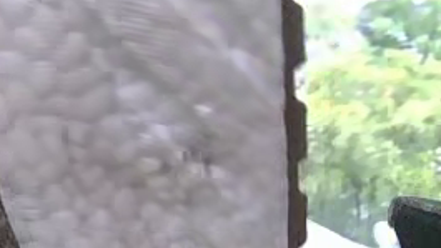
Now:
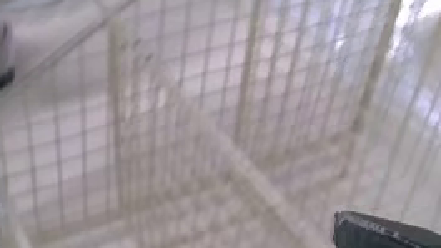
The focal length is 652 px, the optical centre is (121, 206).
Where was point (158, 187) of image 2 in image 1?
out of view
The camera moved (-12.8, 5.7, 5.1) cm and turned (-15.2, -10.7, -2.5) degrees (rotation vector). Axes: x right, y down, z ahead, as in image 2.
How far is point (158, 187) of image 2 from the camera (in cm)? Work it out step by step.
Match in image 1: out of view, so can't triangulate
Estimated depth ≈ 35.2 cm
